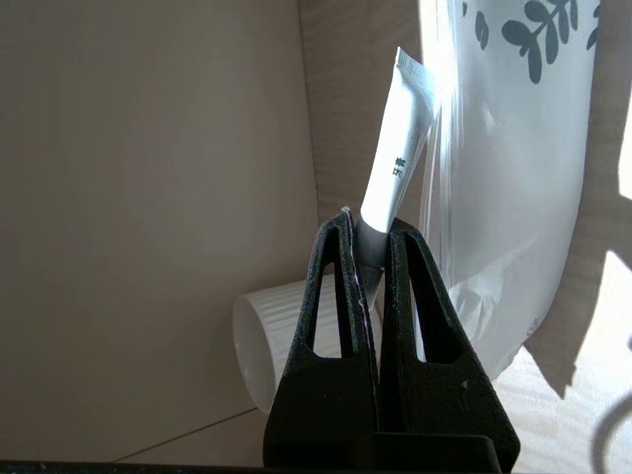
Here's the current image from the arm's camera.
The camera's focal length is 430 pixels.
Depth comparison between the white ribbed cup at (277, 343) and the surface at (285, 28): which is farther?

The surface at (285, 28).

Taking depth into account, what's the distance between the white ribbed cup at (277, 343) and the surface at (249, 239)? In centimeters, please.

12.1 centimeters.

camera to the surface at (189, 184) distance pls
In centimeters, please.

36.6 centimeters.

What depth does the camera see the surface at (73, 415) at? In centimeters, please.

34.0 centimeters.

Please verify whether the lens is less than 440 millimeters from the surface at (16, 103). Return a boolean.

True

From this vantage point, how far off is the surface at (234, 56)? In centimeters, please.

37.3 centimeters.

